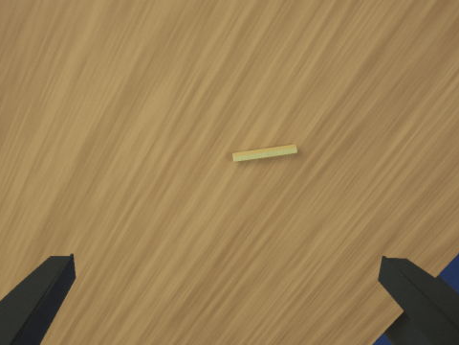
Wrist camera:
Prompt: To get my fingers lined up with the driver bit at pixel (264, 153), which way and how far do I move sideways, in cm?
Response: right by 4.4 cm

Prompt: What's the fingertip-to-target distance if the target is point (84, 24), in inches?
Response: approx. 8.1 in

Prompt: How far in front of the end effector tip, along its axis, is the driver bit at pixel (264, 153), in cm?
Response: approx. 17.0 cm

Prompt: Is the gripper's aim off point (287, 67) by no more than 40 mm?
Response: no

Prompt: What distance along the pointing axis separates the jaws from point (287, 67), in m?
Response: approx. 0.174 m

